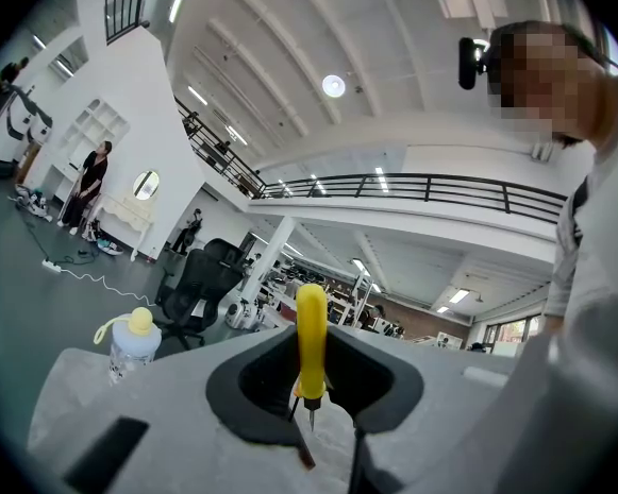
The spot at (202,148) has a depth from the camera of 155.6 in.
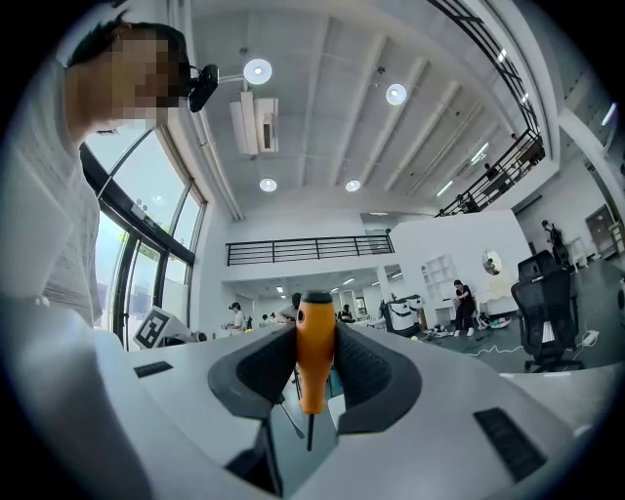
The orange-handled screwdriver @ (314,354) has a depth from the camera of 3.7 in.
